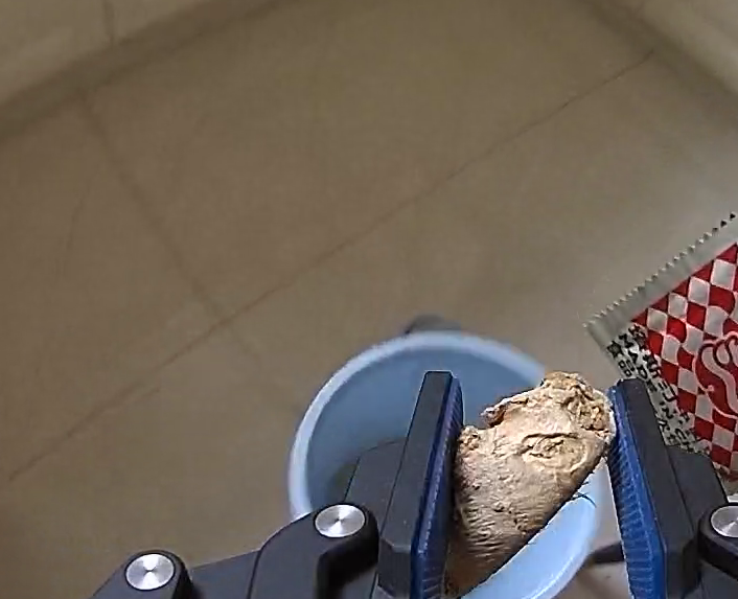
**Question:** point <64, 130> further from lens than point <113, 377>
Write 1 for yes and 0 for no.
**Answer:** 1

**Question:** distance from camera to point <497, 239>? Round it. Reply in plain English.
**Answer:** 0.94 metres or so.

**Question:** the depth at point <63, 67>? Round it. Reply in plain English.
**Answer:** It's about 0.94 metres away.

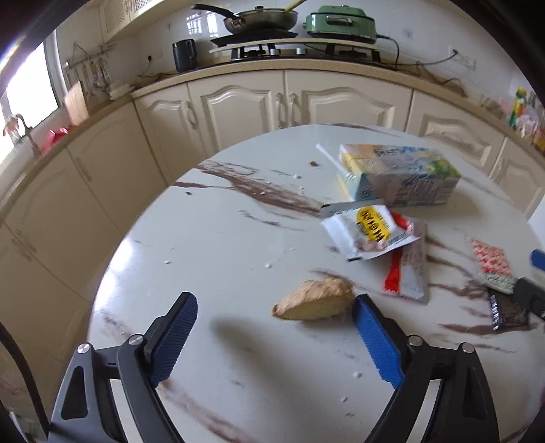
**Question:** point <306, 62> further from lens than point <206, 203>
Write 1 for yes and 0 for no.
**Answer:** 1

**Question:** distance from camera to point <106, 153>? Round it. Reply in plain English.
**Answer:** 0.74 metres or so.

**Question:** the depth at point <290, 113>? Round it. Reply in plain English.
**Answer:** It's about 0.63 metres away.

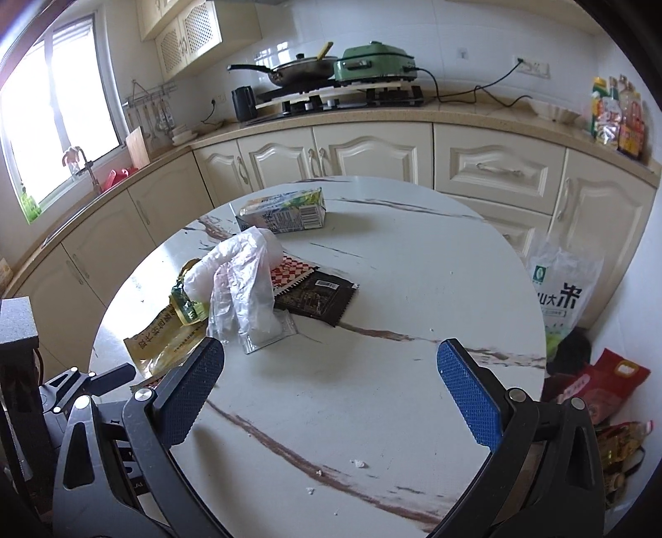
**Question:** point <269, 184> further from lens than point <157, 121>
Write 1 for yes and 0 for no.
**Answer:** 0

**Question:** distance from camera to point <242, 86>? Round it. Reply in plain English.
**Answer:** 1.34 metres or so.

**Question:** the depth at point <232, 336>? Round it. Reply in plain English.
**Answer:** It's about 0.21 metres away.

